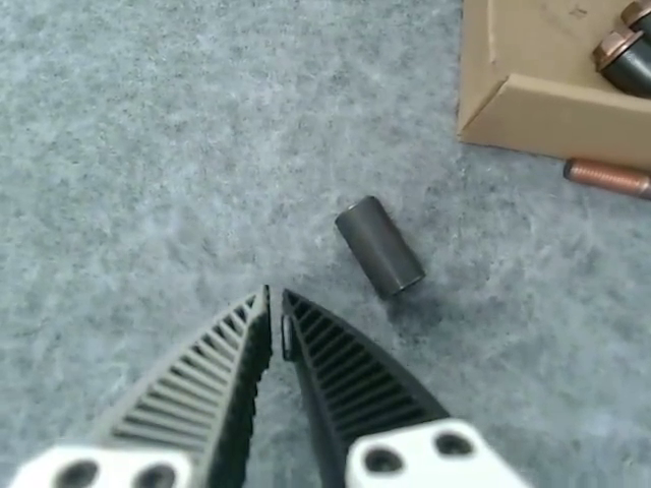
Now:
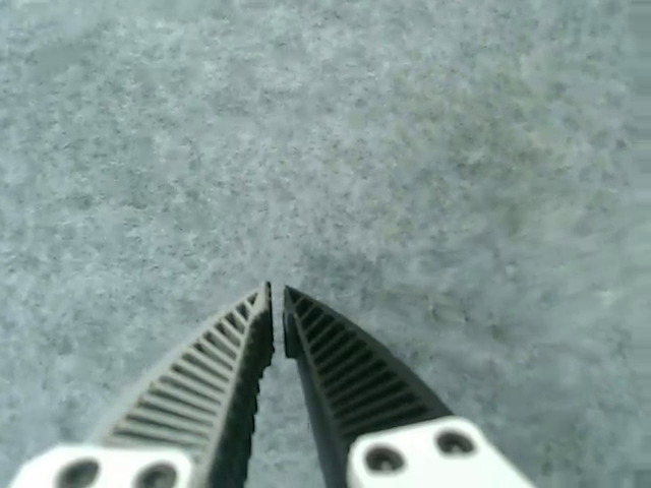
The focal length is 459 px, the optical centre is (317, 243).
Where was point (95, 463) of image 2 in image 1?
on the gripper
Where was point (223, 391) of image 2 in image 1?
on the gripper
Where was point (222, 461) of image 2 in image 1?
on the gripper
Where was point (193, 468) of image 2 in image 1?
on the gripper
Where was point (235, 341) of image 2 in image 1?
on the gripper
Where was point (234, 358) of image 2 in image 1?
on the gripper
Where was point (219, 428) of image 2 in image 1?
on the gripper
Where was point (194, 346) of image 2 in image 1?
on the gripper
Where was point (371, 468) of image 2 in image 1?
on the gripper
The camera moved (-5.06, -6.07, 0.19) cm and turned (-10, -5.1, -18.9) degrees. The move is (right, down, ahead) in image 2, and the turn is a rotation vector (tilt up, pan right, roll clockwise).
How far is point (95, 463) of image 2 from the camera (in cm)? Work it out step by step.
In image 1: it moves with the camera, so can't triangulate
Estimated depth ≈ 7.1 cm
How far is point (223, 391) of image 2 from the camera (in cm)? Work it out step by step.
In image 1: it moves with the camera, so can't triangulate
Estimated depth ≈ 8.9 cm
